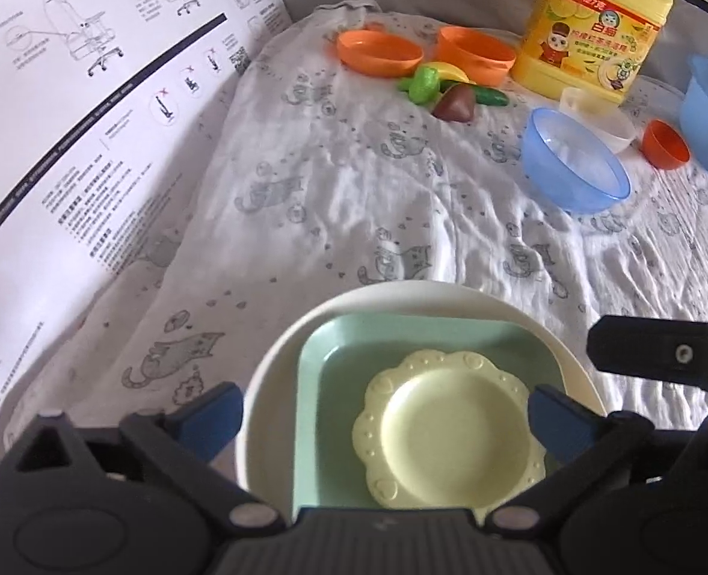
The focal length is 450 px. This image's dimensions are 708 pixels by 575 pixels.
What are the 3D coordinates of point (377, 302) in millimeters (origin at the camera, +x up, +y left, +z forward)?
(-8, -13, 242)

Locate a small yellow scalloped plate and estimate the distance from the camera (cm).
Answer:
[449,430], 21.0 cm

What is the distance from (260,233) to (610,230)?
0.932 feet

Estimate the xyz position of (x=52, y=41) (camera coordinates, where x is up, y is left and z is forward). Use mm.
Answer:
(176, 224, 233)

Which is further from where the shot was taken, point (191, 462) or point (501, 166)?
point (501, 166)

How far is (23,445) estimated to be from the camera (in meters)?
0.072

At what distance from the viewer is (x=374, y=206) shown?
31.0 centimetres

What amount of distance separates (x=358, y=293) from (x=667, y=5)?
19.07 inches

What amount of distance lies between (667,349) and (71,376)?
28.2 centimetres

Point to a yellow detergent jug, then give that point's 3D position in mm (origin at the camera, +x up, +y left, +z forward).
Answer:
(595, 14), at (302, -261, 372)

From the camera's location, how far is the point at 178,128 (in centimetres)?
34.2

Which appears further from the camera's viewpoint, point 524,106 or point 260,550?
point 524,106

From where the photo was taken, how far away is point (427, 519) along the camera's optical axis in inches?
2.39

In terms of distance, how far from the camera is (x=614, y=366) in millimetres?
122

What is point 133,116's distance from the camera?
300mm

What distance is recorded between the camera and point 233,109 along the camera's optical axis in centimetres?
36.1

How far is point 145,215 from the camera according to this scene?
0.304 meters

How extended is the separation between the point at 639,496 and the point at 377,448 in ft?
0.494

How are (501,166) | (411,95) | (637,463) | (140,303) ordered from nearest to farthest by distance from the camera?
(637,463) < (140,303) < (501,166) < (411,95)

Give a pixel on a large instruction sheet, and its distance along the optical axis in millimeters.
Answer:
(48,103), 234 millimeters

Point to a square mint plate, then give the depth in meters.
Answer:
(357,367), 0.227 meters

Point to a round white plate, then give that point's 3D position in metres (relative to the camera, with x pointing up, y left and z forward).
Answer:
(270,402), at (-0.054, 0.040, 0.204)
